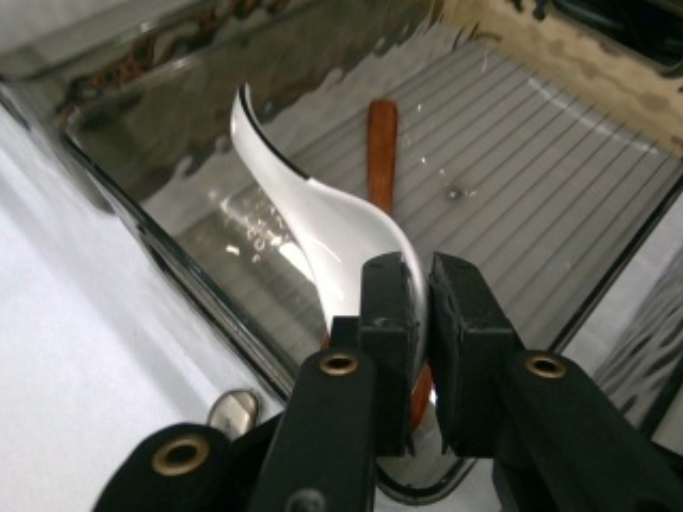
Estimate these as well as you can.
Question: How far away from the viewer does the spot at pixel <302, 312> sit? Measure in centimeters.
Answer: 19.8

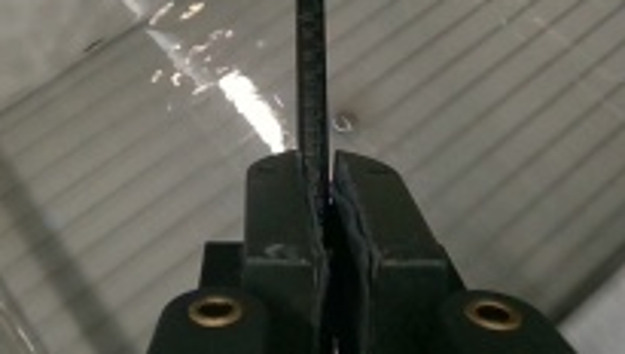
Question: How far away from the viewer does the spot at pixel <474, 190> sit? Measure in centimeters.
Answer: 21.0

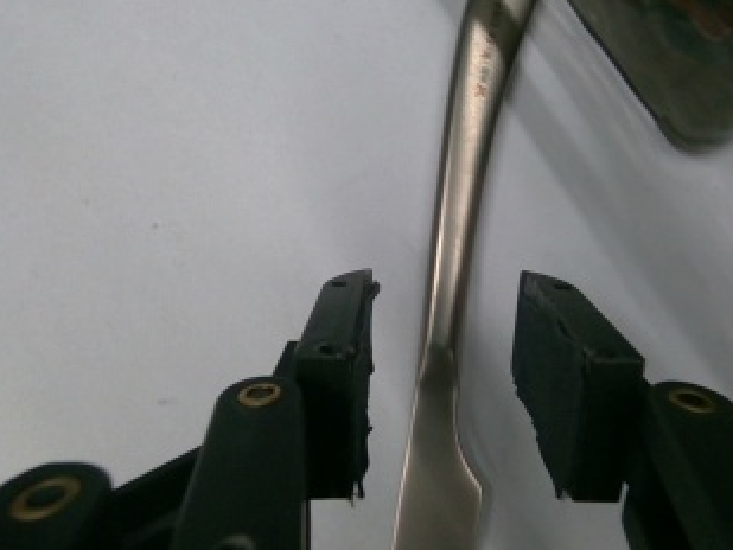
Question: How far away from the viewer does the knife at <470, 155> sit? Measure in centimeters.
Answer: 13.5

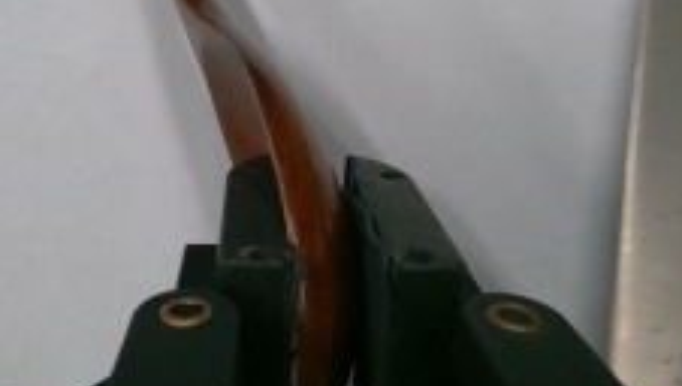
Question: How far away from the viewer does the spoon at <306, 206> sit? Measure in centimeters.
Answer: 8.3

